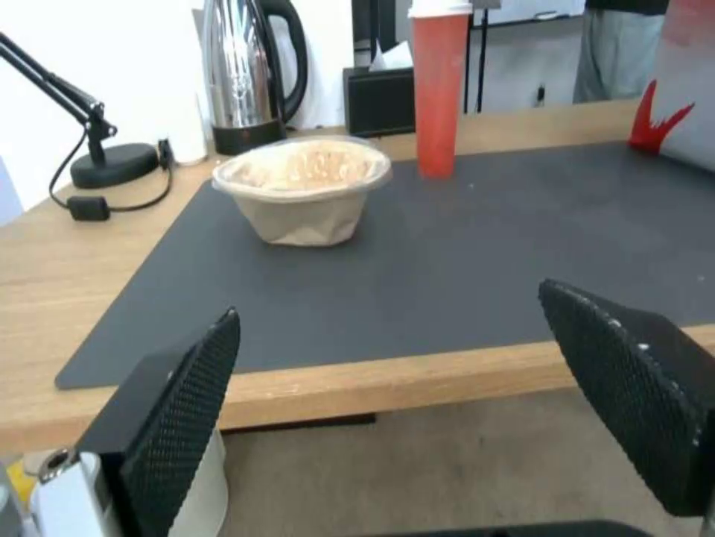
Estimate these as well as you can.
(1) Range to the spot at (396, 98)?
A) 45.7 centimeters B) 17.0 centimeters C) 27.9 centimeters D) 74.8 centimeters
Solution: D
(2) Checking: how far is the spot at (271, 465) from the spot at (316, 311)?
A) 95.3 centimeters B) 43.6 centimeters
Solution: A
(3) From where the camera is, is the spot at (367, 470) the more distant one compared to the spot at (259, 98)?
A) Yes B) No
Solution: A
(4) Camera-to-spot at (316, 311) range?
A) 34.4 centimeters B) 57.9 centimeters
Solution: A
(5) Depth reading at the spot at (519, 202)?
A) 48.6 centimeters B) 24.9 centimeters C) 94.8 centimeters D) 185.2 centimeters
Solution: A
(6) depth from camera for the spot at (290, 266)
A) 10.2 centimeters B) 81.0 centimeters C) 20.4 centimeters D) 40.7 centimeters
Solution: D
